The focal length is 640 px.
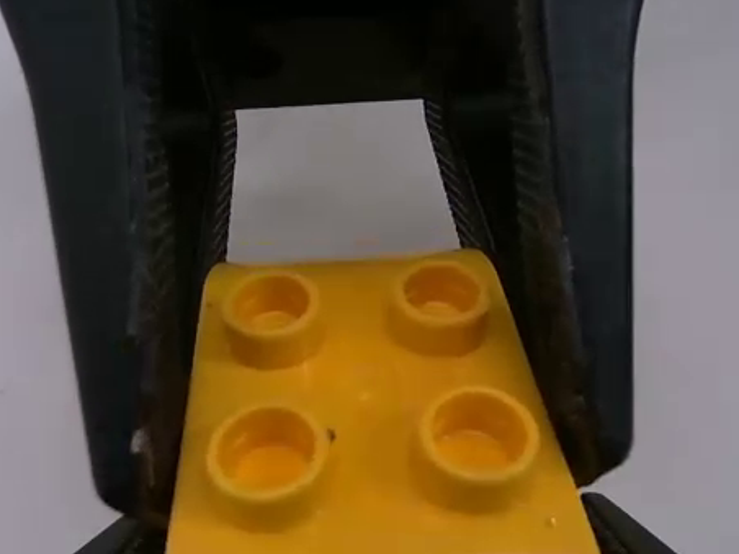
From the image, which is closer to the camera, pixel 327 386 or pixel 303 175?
pixel 327 386

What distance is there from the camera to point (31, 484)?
11.8cm

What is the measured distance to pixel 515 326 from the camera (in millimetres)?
67

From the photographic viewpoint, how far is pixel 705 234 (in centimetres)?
16.4

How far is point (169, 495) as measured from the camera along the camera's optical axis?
5.2 centimetres

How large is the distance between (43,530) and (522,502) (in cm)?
9.9

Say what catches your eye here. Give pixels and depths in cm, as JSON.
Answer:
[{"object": "curved yellow block", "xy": [353, 397], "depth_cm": 5.8}]

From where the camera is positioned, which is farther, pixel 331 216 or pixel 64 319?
pixel 331 216

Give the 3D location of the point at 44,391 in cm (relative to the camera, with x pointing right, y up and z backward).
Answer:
(-6.9, -2.4, -13.4)

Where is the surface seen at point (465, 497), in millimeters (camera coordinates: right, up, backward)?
(7, -17, -48)

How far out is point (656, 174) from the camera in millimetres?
183

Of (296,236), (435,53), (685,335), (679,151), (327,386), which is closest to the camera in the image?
(327,386)

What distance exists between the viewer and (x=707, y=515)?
0.111 metres

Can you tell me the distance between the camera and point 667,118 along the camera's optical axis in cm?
20.3

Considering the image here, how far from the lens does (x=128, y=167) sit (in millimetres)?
52

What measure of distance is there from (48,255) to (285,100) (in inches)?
3.45

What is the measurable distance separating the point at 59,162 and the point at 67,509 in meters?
0.088

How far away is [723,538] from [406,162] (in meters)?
0.124
